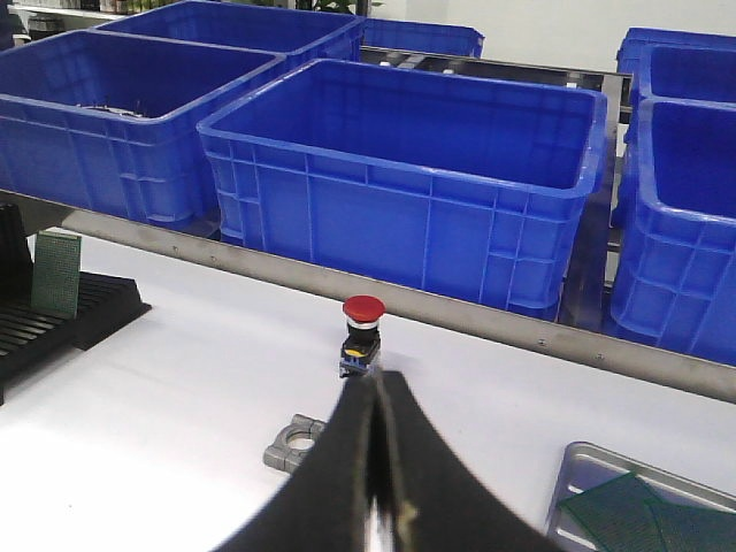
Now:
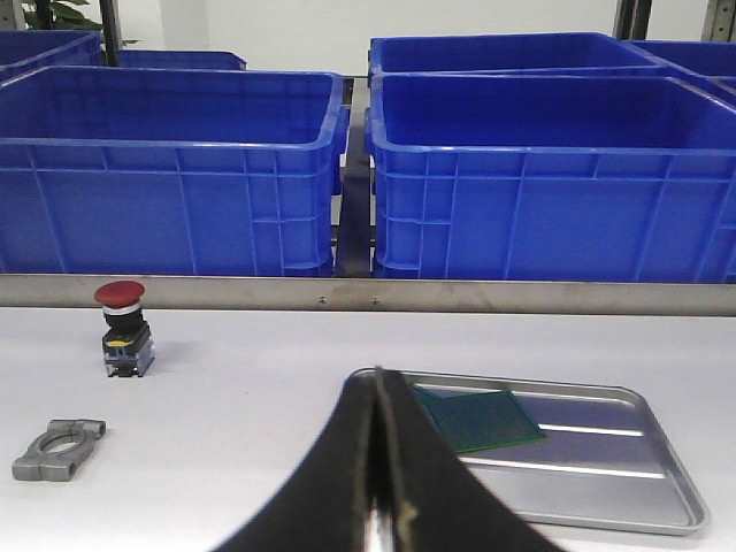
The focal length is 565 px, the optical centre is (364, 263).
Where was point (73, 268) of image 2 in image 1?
[319, 259]
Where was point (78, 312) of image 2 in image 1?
[318, 300]
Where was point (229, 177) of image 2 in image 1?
[476, 209]
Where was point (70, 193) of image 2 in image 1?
[331, 198]
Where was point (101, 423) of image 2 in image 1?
hidden
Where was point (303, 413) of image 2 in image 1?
[513, 471]
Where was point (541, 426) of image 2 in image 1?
out of view
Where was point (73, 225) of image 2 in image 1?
[327, 225]
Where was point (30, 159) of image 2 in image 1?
[305, 164]
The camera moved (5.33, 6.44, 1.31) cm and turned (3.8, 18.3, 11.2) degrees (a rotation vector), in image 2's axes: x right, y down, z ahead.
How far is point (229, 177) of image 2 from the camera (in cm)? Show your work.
In image 1: (476, 209)
Lens distortion: small
With the camera's turn undone = (476, 209) rotated by (-3.8, -18.3, -11.2) degrees = (286, 244)
Disparity in y = 244 - 177 = 67 px
Pixels from centre = 244 - 263 = -19 px
Depth = (focal length * move down - pixels from centre * move ahead) / disparity = (565 * 6.44 - (-19) * 1.31) / 67 = (3638.6 - (-24.89)) / 67 = 3663.49 / 67 = 54.7 cm
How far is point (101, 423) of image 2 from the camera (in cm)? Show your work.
In image 1: hidden, so can't triangulate
Depth by eye ~ 41.4 cm
